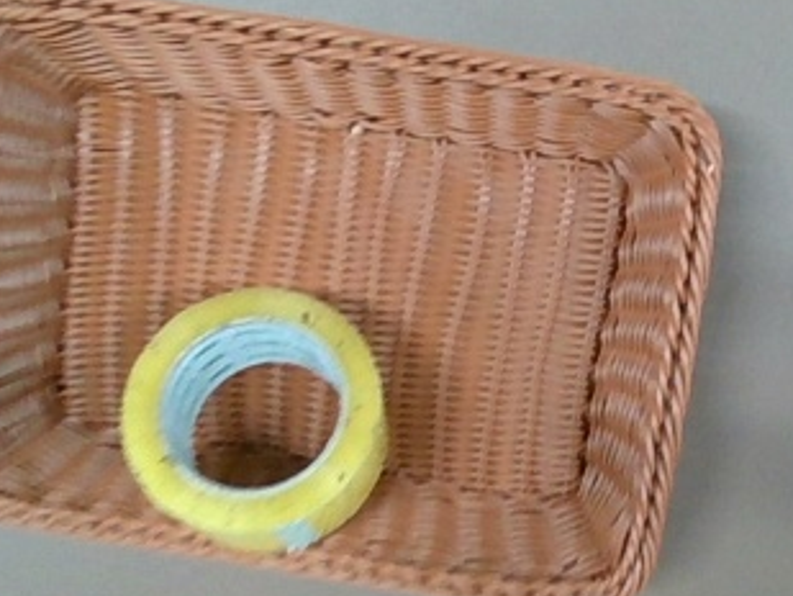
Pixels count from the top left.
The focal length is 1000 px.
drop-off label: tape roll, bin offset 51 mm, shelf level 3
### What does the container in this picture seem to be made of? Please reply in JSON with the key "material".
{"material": "wicker-style woven strands"}

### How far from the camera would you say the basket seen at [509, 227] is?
about 19.6 inches

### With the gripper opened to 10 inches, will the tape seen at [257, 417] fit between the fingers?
yes

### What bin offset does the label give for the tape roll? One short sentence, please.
The label gives a bin offset of 51 mm.

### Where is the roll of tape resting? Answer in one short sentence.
The roll of tape is in the woven basket.

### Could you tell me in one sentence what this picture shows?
A roll of yellowish tape with a pale blue core sits in a brown woven basket on a plain grey surface.

